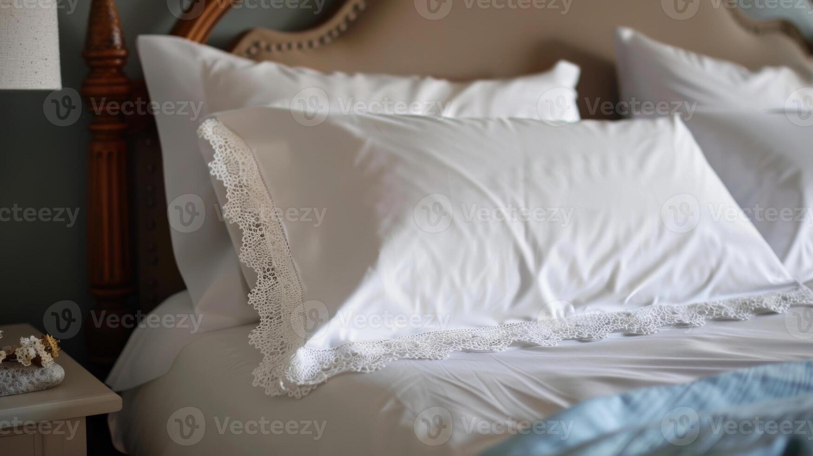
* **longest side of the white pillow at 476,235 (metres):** 0.66
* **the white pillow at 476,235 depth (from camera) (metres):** 1.28
